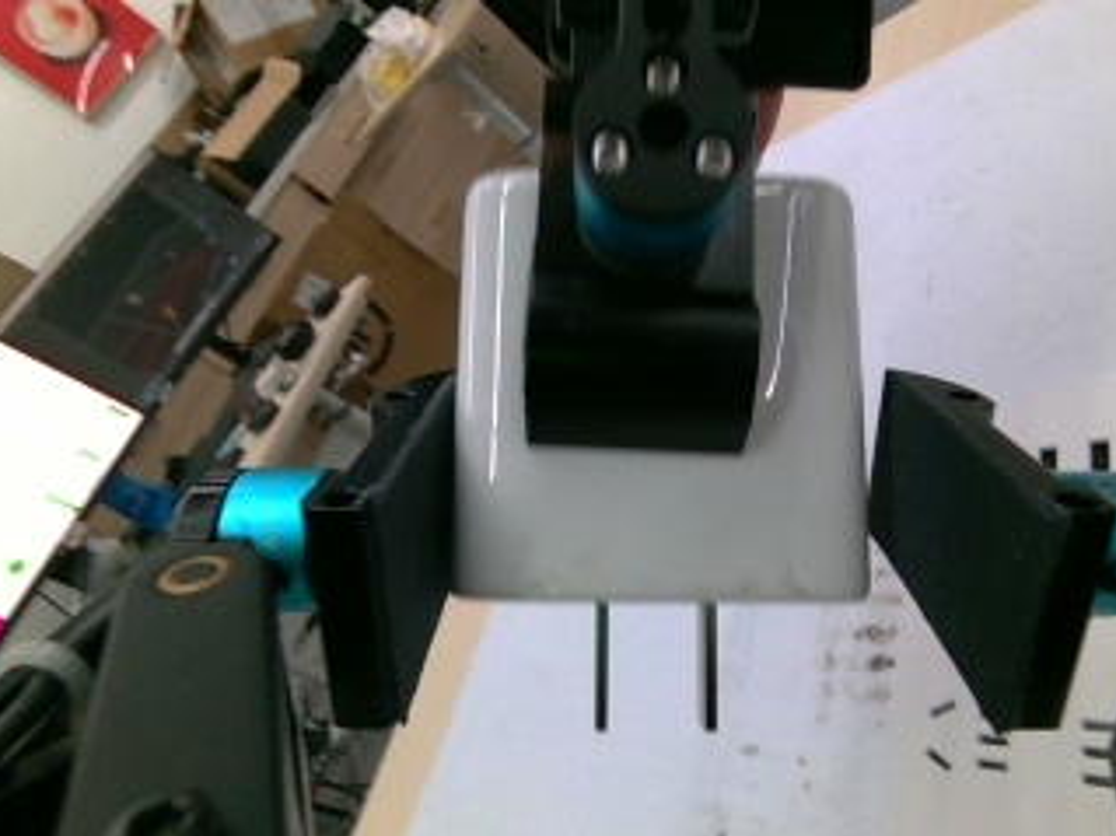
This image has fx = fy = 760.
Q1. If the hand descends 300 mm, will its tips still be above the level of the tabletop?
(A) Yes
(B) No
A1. (B) No

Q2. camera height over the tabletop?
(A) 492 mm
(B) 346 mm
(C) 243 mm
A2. (C) 243 mm

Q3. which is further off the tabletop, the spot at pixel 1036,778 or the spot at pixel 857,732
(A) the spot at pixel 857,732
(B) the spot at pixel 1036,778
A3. (B) the spot at pixel 1036,778

